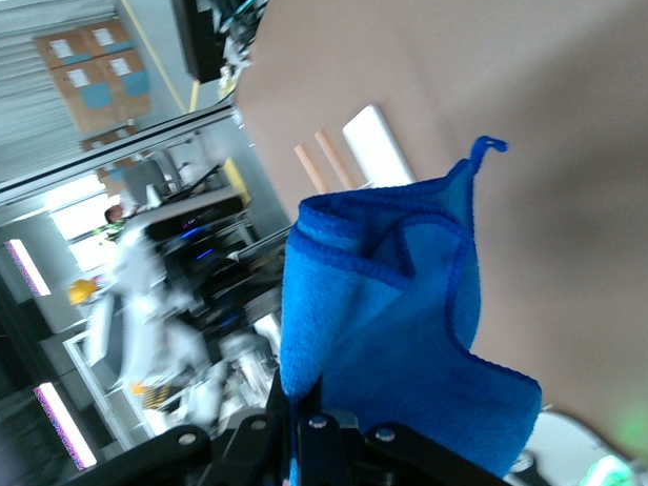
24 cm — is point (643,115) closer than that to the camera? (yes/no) no
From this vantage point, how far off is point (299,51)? 79.5 cm
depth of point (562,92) 42.9 cm
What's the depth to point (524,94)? 46.4 cm
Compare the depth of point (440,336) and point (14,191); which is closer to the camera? point (440,336)
